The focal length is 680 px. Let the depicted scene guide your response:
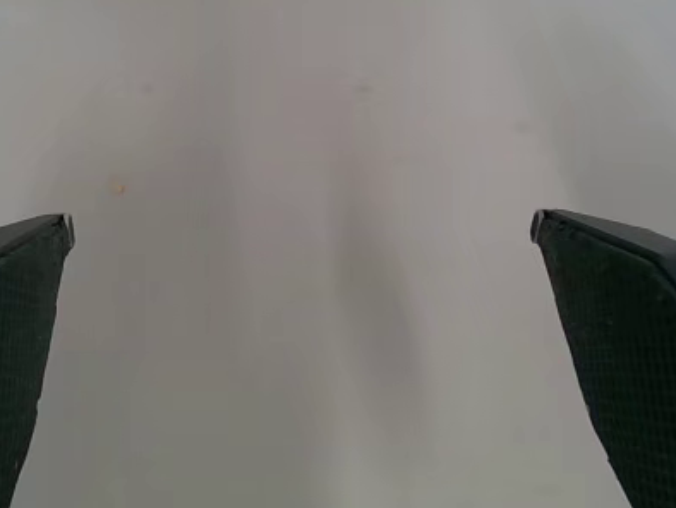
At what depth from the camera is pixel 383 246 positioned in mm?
189

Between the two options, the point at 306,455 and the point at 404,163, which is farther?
the point at 404,163

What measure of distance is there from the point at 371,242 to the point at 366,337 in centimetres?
3.1

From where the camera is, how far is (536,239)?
0.397 ft

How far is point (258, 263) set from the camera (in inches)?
7.12

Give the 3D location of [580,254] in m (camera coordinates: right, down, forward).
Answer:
(0.032, 0.000, 0.094)

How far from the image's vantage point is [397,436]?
15.4 cm

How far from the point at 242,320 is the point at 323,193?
0.050m

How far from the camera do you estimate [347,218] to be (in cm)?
19.4

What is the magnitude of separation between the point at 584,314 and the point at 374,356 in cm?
7.8

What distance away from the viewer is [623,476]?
0.281 feet

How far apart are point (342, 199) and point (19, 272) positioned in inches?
5.04

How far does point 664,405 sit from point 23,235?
7.7 centimetres

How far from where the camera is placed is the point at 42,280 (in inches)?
3.42

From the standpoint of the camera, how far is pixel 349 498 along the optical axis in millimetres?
145

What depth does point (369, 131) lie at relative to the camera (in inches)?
8.67

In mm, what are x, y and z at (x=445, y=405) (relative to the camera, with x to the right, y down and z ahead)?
(24, 34, 159)

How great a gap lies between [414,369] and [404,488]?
0.028m

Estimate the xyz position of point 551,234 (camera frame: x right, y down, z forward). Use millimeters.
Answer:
(31, -3, 103)
